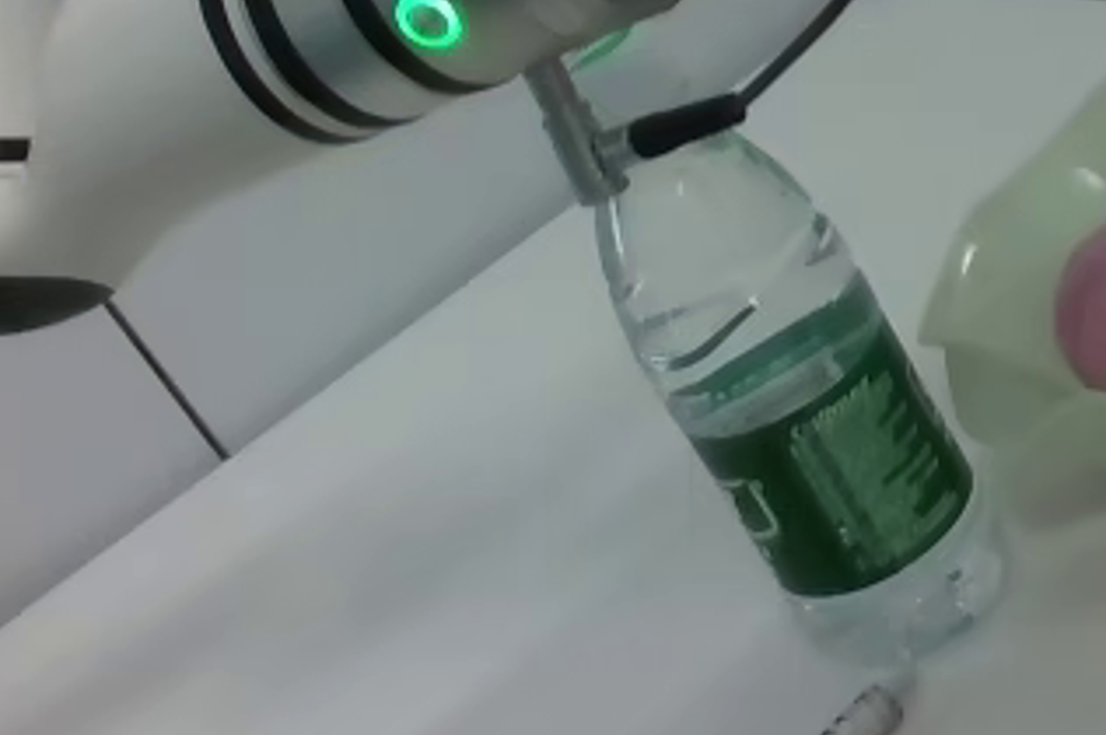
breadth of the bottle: 57 mm
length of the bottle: 145 mm
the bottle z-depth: 508 mm
